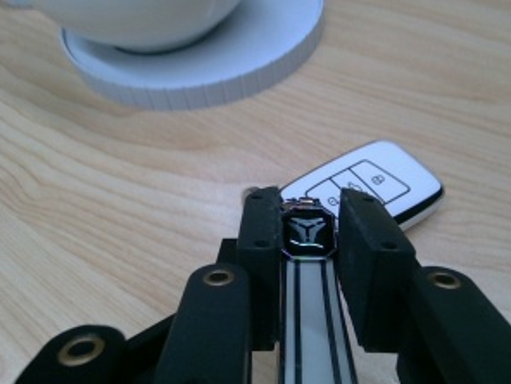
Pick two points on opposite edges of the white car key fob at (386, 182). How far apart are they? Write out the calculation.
Actual size ≈ 5.4 cm
Edges: (314, 169), (443, 193)
Apparent size = sqrt((443 - 314)^2 + (193 - 169)^2) = 131 px
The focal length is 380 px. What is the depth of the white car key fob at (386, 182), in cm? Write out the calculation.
Distance = focal length * actual size / apparent size = 380 * 5.4 / 131 = 15.7 cm
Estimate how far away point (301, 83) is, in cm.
21.4
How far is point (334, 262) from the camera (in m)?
0.102
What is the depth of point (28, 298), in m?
0.153
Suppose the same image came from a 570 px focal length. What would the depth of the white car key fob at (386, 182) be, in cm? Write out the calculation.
Distance = focal length * actual size / apparent size = 570 * 5.4 / 131 = 23.5 cm
